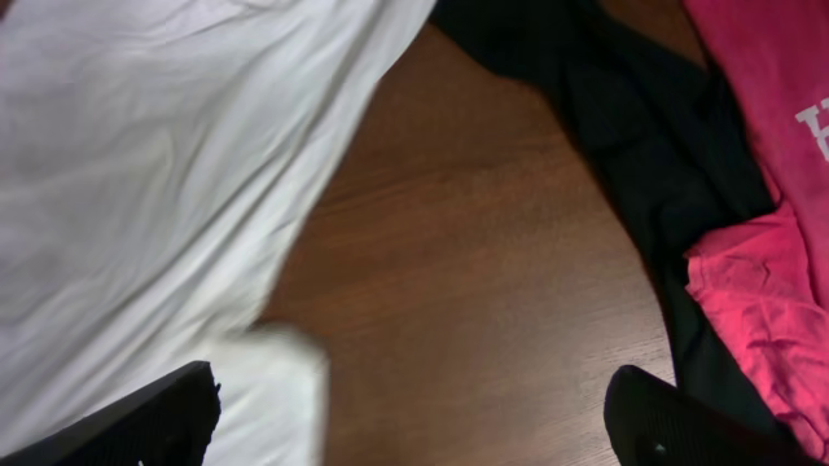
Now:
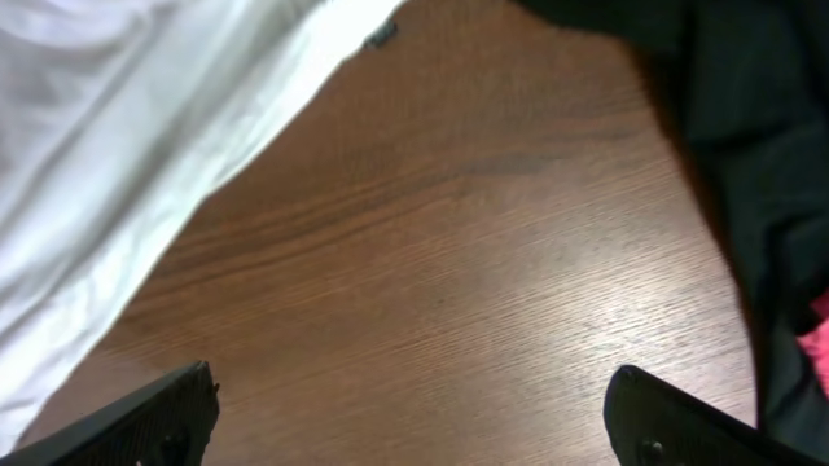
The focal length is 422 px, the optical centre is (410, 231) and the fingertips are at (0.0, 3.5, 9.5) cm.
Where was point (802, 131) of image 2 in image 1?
[652, 142]
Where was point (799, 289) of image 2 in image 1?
[674, 249]
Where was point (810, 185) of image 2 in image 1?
[668, 178]
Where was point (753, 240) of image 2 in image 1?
[640, 217]
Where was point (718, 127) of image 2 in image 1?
[601, 140]
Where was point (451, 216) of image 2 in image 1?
[437, 194]
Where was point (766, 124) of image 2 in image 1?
[630, 138]
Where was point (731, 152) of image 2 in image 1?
[612, 155]
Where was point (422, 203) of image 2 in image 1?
[418, 184]
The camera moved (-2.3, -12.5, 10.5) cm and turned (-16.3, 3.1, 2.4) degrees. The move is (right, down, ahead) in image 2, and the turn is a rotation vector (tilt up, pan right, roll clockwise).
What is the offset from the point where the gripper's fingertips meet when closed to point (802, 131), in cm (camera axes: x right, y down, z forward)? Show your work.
Match in image 1: (652, 142)
Lens distortion: small
Corrected for the turn = (652, 142) rotated by (16.3, -3.1, -2.4) degrees = (640, -1)
Parallax in x = 640 - 802 = -162 px
Pixels from centre = 640 - 410 = 230 px
Depth = (focal length * move right - pixels from centre * move ahead) / parallax = (422 * (-2.3) - 230 * 10.5) / (-162) = (-970.6 - 2415) / (-162) = -3385.6 / (-162) = 20.9 cm
Right of the camera ~ 19.7 cm
Down from the camera ~ -5.0 cm
Offset = (right, down, depth) - fingertips = (19.7, -5.0, 20.9) - (0.0, 3.5, 9.5) = (19.7, -8.5, 11.4) cm
Between the fingers? no
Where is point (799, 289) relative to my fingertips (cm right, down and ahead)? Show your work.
Match in image 1: (674, 249)
Lens distortion: small
Corrected for the turn = (674, 249) rotated by (16.3, -3.1, -2.4) degrees = (649, 117)
Parallax in y = 117 - 289 = -172 px
Pixels from centre = 117 - 231 = -114 px
Depth = (focal length * move down - pixels from centre * move ahead) / parallax = (422 * (-12.5) - (-114) * 10.5) / (-172) = (-5275 - (-1197)) / (-172) = -4078 / (-172) = 23.7 cm
Right of the camera ~ 22.2 cm
Down from the camera ~ 3.3 cm
Offset = (right, down, depth) - fingertips = (22.2, 3.3, 23.7) - (0.0, 3.5, 9.5) = (22.2, -0.2, 14.2) cm
Between the fingers? no
